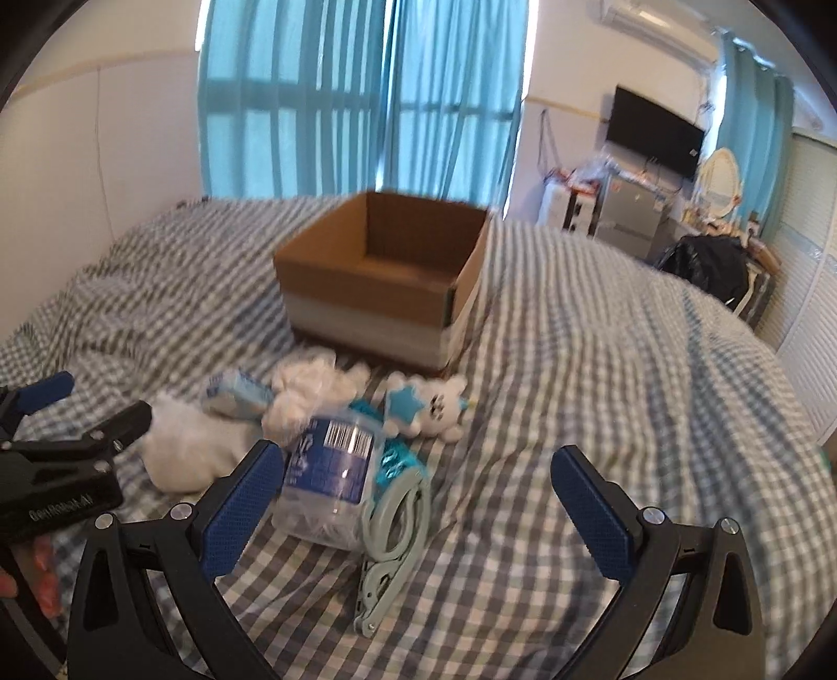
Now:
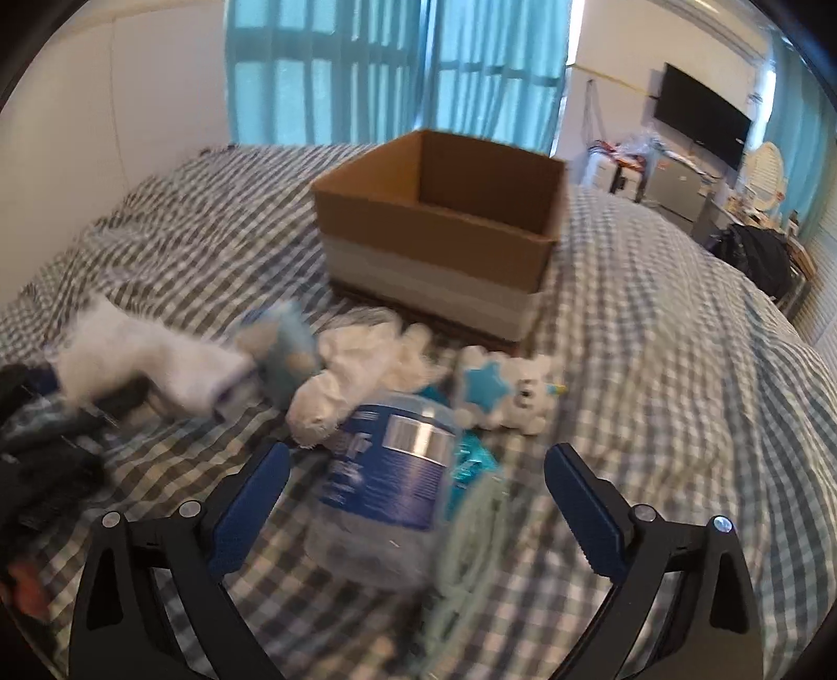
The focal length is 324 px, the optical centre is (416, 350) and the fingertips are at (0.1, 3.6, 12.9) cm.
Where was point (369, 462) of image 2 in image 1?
[314, 455]
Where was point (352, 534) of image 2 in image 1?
[304, 503]
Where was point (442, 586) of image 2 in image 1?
[375, 552]
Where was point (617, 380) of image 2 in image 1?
[527, 392]
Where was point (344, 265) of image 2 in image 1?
[301, 315]
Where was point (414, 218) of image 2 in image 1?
[347, 280]
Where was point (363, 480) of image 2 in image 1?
[310, 467]
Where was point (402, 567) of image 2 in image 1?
[341, 530]
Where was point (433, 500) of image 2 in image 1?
[360, 482]
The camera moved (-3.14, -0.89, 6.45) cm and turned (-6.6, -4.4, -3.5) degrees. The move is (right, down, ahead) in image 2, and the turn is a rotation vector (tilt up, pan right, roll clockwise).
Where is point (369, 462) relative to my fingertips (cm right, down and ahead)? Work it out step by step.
In image 1: (314, 455)
Lens distortion: too large to triangulate
Depth ~ 13.0 cm
Right of the camera ~ -2.0 cm
Down from the camera ~ 4.7 cm
From the fingertips = (right, down, depth) - fingertips = (-2.0, 4.7, 13.0) - (0.1, 3.6, 12.9) = (-2.1, 1.1, 0.1) cm
Would the fingertips close on that exact spot? maybe
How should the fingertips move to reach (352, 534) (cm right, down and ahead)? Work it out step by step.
In image 1: (304, 503)
Lens distortion: large, but it mostly cancels out here
With the camera's turn undone = (304, 503) rotated by (6.6, 4.4, 3.5) degrees = (328, 451)
Disparity in y = 451 - 534 = -83 px
Pixels from centre = 451 - 350 = 101 px
Depth = (focal length * move down - pixels from centre * move ahead) / disparity = (324 * (-0.89) - 101 * 6.45) / (-83) = (-288.36 - 651.45) / (-83) = -939.81 / (-83) = 11.3 cm
Right of the camera ~ -2.6 cm
Down from the camera ~ 7.4 cm
From the fingertips = (right, down, depth) - fingertips = (-2.6, 7.4, 11.3) - (0.1, 3.6, 12.9) = (-2.7, 3.8, -1.6) cm
Would the fingertips close on that exact spot? no
